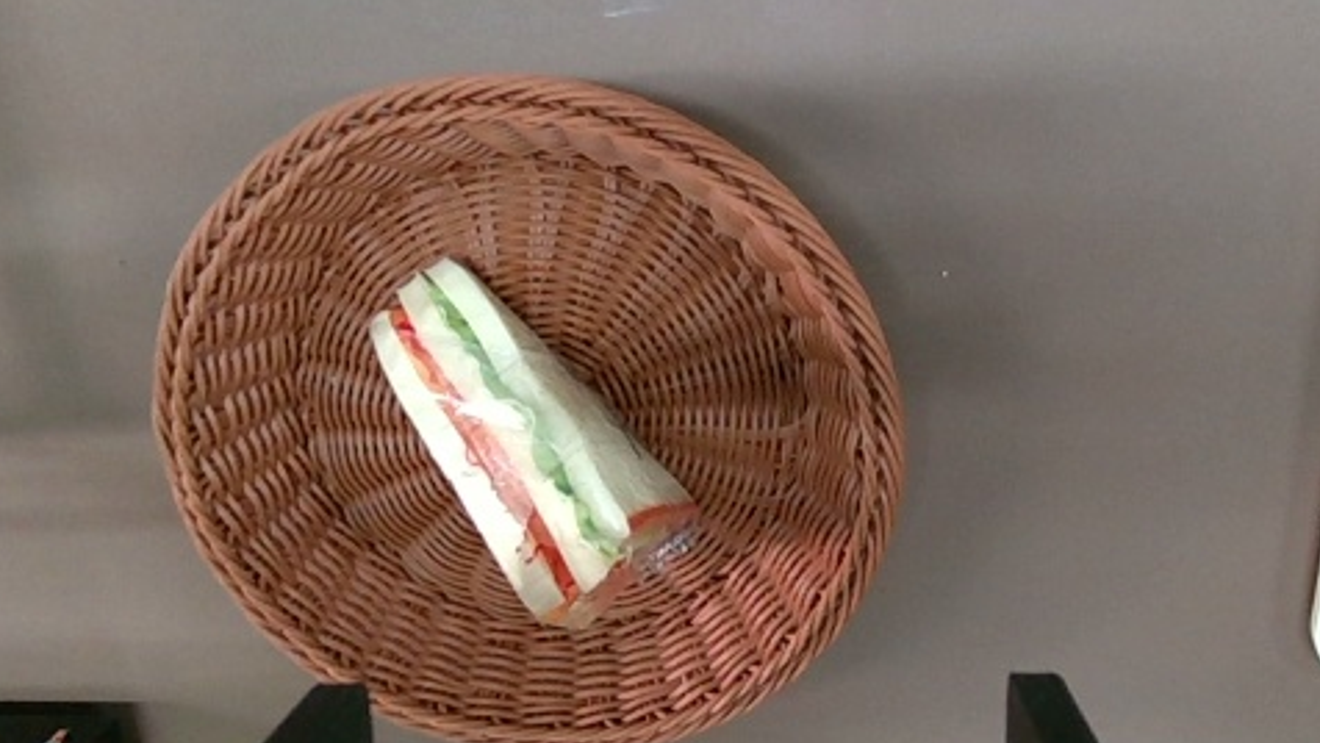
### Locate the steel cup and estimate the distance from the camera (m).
No steel cup in view.

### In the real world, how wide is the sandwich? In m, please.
0.062 meters.

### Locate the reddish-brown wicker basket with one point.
[783, 311]

